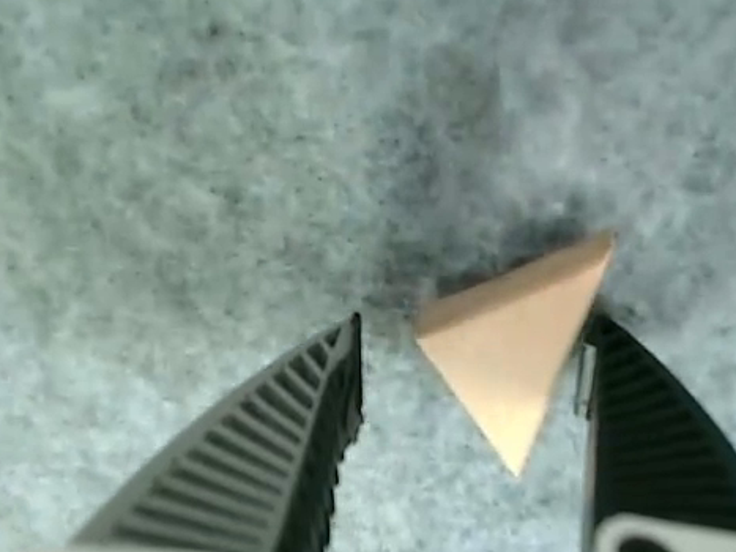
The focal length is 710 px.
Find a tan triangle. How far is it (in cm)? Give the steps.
Location: (514, 346)
Edge pixels: (435, 300), (567, 355)
Apparent size = sqrt((567 - 435)**2 + (355 - 300)**2) = 143 px
Actual size ~ 2.4 cm
Depth = focal length * actual size / apparent size = 710 * 2.4 / 143 = 11.9 cm
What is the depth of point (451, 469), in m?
0.14
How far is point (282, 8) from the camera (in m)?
0.10
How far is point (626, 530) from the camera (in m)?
0.07
